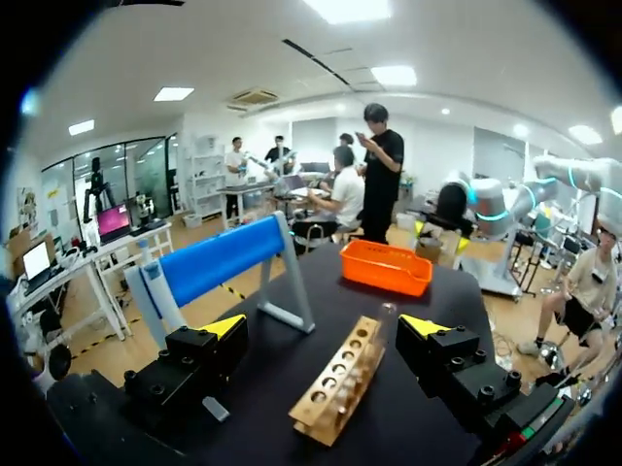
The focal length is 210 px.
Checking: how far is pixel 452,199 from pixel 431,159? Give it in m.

Straight line: 4.98 meters.

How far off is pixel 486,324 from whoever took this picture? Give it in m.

I'd say 0.42 meters.

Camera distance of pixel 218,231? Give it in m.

About 3.37 meters.

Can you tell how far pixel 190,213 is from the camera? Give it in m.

It's 4.02 meters away.

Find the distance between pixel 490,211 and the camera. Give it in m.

Pixel 490,211 sits about 0.42 meters away.

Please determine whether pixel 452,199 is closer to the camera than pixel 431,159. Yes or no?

yes

